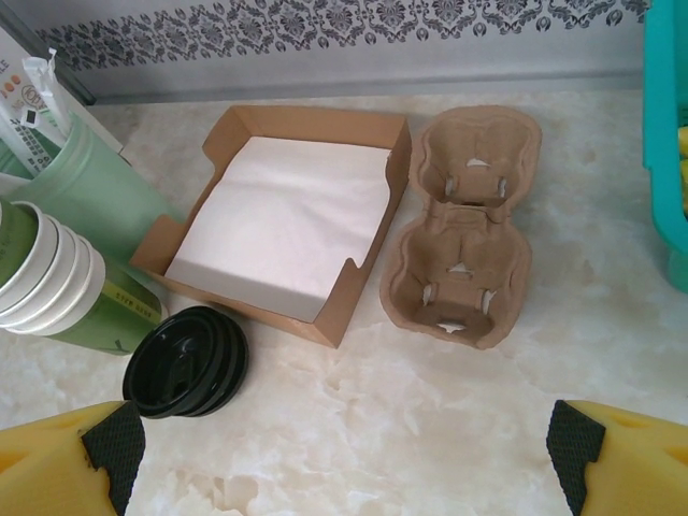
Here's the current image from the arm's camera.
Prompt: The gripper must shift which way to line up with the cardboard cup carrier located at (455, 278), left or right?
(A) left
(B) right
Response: (B) right

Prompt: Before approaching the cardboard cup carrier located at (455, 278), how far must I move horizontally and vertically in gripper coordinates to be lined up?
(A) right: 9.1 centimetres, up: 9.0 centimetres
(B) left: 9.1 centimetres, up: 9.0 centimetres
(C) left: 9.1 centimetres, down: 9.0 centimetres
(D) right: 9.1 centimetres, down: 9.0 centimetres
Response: (D) right: 9.1 centimetres, down: 9.0 centimetres

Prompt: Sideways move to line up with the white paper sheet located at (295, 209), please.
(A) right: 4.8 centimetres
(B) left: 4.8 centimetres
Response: (B) left: 4.8 centimetres

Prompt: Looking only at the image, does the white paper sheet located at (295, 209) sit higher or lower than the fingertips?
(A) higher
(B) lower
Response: (A) higher

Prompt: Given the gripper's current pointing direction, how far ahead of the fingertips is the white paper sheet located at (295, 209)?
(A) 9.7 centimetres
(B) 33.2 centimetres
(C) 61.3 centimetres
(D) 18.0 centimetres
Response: (B) 33.2 centimetres

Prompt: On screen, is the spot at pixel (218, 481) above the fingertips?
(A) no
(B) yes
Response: (A) no

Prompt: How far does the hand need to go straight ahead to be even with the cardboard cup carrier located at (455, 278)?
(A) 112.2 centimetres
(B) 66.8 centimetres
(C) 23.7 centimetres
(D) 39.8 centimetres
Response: (C) 23.7 centimetres

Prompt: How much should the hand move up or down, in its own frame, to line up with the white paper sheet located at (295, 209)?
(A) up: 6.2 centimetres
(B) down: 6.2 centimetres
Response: (B) down: 6.2 centimetres

